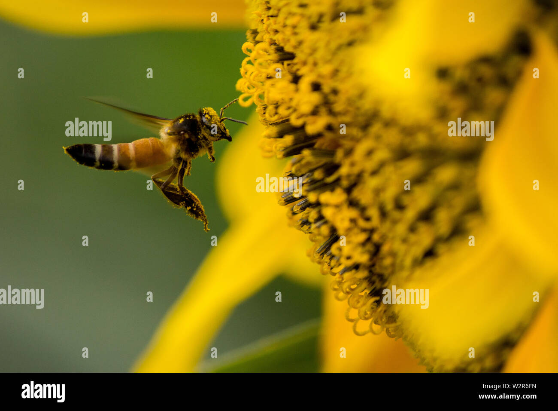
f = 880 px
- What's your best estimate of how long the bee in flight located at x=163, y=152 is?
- roughly 0.018m
